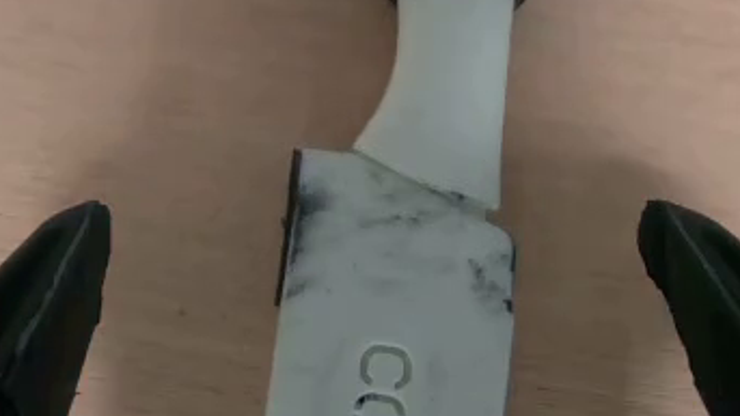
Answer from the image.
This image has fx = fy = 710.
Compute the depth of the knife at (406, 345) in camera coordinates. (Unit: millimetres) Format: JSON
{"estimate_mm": 110}
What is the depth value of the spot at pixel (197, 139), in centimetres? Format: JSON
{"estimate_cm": 15.4}
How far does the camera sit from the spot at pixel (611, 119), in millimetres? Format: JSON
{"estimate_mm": 160}
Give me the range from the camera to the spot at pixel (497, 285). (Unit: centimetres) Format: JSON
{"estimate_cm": 11.5}
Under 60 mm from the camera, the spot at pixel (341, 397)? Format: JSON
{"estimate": false}
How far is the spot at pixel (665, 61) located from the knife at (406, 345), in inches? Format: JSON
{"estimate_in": 3.8}
